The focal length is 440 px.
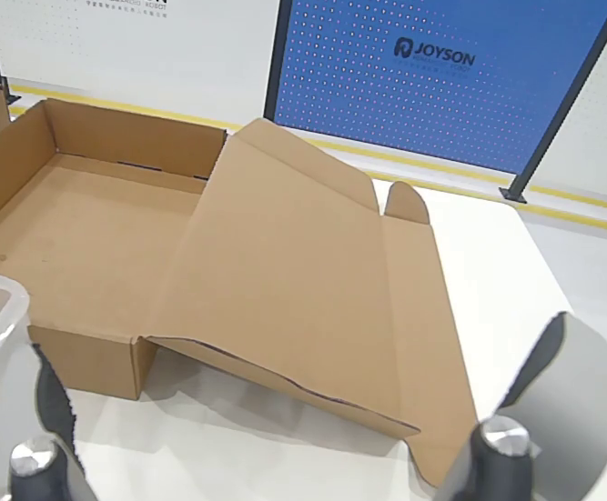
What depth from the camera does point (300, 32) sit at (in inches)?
88.89

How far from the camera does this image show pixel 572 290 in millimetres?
1908

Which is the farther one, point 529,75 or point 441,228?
point 529,75

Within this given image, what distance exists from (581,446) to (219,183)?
0.378 m

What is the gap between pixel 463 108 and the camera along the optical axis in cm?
242.7

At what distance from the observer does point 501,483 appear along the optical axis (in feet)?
0.232

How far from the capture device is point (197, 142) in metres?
0.517

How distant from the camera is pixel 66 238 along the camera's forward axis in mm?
411

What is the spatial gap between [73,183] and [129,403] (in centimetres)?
29.9

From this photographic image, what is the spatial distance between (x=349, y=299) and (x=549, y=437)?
0.308 meters

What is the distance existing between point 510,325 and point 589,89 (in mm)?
2388

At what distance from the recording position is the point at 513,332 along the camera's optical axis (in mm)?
436

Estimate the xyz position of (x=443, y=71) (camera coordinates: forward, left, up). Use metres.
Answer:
(2.326, -0.690, 0.875)

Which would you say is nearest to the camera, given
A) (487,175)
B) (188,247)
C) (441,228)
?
(188,247)

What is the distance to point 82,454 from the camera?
256 mm

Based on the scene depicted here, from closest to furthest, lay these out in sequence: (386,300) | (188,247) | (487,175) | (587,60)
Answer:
(188,247), (386,300), (587,60), (487,175)

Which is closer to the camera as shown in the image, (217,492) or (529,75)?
(217,492)

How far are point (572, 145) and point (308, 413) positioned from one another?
2695 mm

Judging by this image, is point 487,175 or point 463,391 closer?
point 463,391

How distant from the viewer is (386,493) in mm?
278

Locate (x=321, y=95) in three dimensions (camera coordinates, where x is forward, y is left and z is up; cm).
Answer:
(243.3, -9.6, 80.3)

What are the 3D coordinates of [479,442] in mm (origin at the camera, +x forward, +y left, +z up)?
(77, -33, -35)

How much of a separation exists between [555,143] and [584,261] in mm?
721
